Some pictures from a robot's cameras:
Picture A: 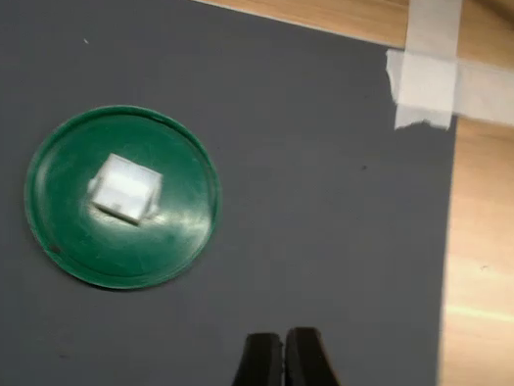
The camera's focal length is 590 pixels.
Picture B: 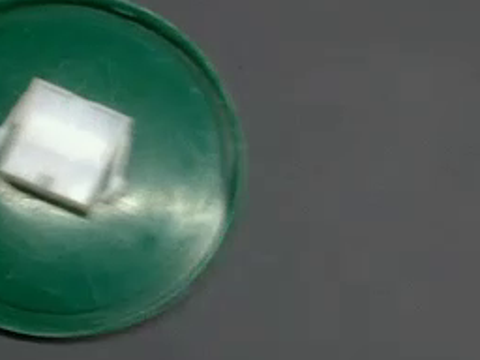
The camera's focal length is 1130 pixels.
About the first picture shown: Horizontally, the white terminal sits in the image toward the left.
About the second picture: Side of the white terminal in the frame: left.
